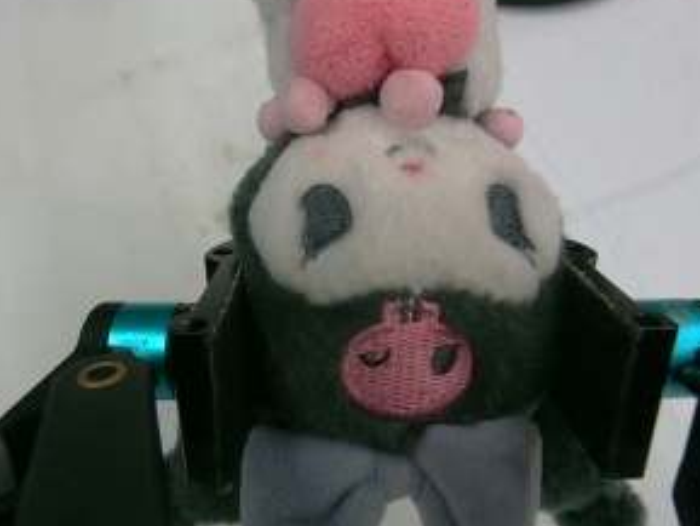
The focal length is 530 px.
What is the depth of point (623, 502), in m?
0.079
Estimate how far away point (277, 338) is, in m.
0.067
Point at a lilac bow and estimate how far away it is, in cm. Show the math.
Position in the image: (323, 483)
Endpoints: (243, 481), (538, 481)
Span in the image = 538 − 243 = 295 px
Physical span ≈ 3.8 cm
Depth = focal length × physical span / span in the image = 530 × 3.8 / 295 = 6.8 cm
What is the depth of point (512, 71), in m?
0.248
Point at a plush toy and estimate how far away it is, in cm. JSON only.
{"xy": [398, 233], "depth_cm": 6.1}
